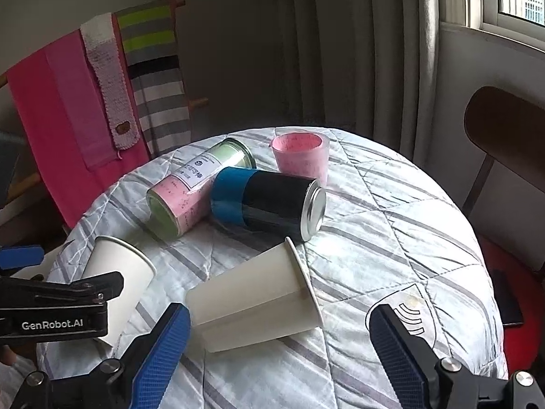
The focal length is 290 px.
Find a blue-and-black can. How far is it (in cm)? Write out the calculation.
Pixel: (256, 200)
Edge pixels: (262, 231), (273, 172)
Size in pixels = sqrt((273 - 262)^2 + (231 - 172)^2) = 60 px
Real size: about 6.2 cm
Distance = focal length * real size / size in pixels = 290 * 6.2 / 60 = 30.0 cm
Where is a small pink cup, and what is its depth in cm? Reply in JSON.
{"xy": [300, 154], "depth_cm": 31.3}
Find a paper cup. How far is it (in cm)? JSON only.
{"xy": [112, 254], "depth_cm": 22.7}
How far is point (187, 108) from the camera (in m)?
1.043
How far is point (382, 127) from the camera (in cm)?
86.3
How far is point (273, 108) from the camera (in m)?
1.494
